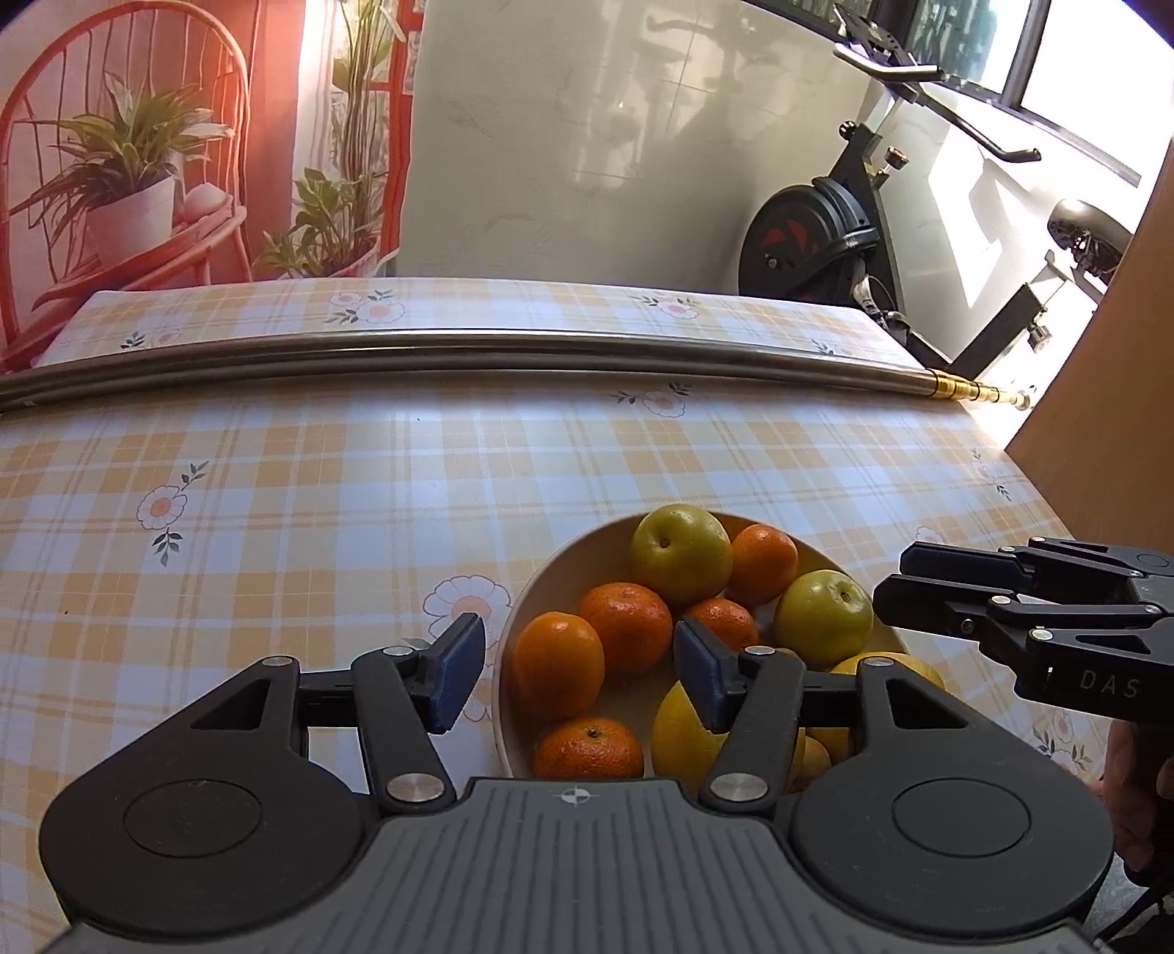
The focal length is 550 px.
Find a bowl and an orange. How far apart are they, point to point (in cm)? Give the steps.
Bowl: at (544, 580), depth: about 21.7 cm
Orange: at (558, 664), depth: about 17.9 cm
Difference in the image plane: about 2.4 cm
Depth difference = 21.7 - 17.9 = 3.8 cm
Straight-line distance = sqrt(difference in the image plane^2 + depth difference^2) = sqrt(2.4^2 + 3.8^2) = 4.5 cm
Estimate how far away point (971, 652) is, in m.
0.260
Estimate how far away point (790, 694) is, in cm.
8.3
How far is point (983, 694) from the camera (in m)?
0.240
